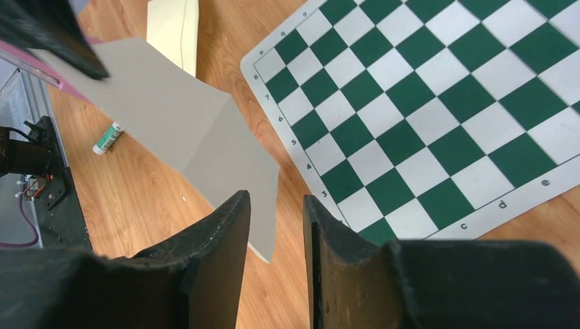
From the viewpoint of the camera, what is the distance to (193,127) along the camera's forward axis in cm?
21.4

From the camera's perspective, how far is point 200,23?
0.466 meters

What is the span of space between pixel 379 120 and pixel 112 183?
44.5cm

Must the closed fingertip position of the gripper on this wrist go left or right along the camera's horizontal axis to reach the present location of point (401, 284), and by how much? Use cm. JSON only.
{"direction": "right", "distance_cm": 1.9}

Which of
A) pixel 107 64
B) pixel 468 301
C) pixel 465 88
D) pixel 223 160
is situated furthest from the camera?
pixel 465 88

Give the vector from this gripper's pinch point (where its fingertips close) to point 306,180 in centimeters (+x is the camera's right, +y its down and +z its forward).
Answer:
(2.8, 0.3, 19.7)

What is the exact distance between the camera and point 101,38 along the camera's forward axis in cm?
58.2

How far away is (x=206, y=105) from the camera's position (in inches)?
9.44

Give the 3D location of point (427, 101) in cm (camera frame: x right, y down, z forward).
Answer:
(14.5, -6.3, 30.2)

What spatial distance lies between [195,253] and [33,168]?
2.149 feet

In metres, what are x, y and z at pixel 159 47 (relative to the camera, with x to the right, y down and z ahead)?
(-0.219, -0.197, 0.499)

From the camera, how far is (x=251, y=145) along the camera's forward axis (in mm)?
273

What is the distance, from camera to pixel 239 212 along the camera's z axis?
129 mm

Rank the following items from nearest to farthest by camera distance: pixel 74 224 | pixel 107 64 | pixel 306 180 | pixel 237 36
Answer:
pixel 107 64 < pixel 306 180 < pixel 237 36 < pixel 74 224

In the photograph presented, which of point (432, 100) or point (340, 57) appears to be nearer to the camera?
point (432, 100)

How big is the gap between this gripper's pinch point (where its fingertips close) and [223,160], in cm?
9.0

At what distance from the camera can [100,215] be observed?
1.638 feet

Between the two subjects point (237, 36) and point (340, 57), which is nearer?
point (340, 57)

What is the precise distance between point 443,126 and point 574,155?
10.2cm

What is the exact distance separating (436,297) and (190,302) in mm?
53

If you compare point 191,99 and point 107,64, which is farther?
point 191,99

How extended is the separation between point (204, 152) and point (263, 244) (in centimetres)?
8.1

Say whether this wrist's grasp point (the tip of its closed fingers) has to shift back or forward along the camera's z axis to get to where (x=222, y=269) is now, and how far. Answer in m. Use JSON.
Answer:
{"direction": "back", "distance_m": 0.053}

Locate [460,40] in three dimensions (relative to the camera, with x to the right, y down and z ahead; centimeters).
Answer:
(17.7, -12.5, 29.6)

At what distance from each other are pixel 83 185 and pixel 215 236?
0.564m

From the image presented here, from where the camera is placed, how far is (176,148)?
0.189 meters

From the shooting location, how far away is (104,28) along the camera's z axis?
0.582 m
